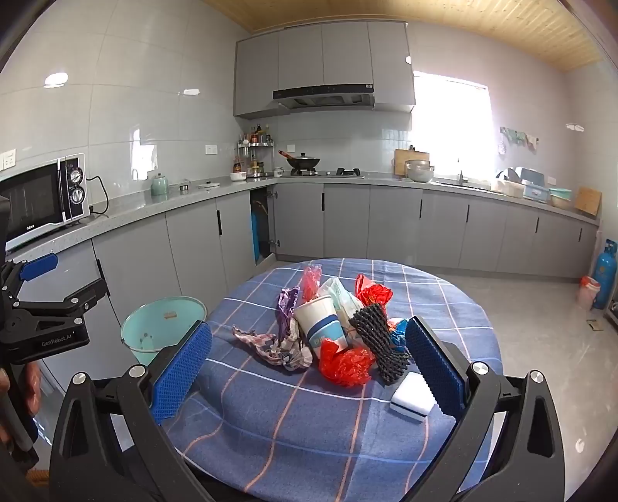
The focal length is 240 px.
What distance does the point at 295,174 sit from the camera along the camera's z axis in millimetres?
2150

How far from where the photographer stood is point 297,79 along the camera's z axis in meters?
1.827

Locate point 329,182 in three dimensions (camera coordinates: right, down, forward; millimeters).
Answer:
(198, -581, 1887)

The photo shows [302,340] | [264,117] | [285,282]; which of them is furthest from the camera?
[264,117]

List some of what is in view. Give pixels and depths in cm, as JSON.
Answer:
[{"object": "paper cup", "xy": [323, 323], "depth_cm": 33.8}]

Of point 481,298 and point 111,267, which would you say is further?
point 481,298

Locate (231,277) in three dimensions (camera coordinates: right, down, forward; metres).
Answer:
(-0.494, 0.158, 1.553)

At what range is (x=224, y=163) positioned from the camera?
2.148m

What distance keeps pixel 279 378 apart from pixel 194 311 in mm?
335

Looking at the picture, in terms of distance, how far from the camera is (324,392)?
28.5 cm

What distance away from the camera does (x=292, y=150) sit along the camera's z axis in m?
2.413

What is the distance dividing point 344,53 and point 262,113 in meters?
1.060

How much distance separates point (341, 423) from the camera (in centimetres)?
23.1

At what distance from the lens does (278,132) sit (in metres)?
2.392

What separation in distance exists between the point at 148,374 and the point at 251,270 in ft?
5.831

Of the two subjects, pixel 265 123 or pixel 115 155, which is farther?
pixel 265 123

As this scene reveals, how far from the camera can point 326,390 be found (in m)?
0.289

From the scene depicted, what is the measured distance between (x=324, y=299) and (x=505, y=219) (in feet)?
6.901
